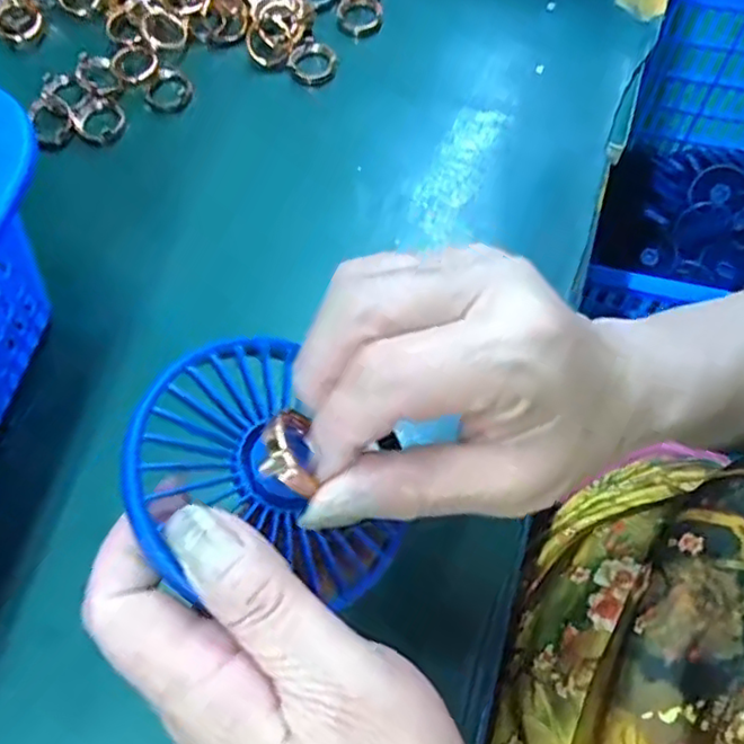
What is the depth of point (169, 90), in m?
0.404
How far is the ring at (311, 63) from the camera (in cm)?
41.3
